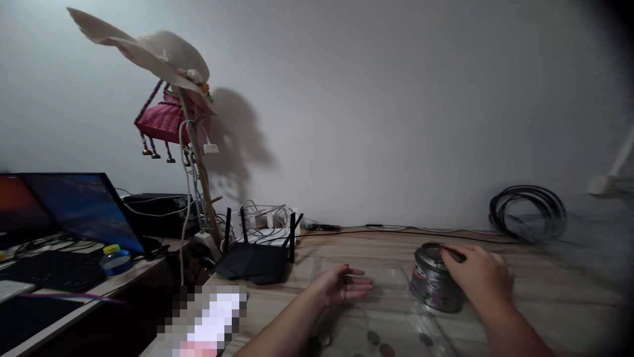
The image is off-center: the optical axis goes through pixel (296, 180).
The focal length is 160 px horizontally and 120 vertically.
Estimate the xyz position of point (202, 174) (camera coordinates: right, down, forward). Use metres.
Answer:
(-0.375, -0.030, 0.621)

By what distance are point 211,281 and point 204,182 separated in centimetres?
43.8

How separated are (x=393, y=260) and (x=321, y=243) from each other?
0.792 ft

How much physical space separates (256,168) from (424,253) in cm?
69.2

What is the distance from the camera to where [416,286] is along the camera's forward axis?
1.265 ft

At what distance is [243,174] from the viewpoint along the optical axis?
756 millimetres

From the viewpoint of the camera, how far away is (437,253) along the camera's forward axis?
0.346 m

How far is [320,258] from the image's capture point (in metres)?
0.525

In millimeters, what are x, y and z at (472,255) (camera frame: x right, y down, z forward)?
(336, 190, 295)

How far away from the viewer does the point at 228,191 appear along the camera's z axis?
2.595 ft

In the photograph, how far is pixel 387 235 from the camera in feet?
2.187

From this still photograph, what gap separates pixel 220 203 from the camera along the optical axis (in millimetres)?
803

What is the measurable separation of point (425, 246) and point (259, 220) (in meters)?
0.624

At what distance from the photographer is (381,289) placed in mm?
401

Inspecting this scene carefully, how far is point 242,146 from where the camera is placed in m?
0.713

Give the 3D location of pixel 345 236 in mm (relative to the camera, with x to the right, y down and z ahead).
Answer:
(209, 317, 659)
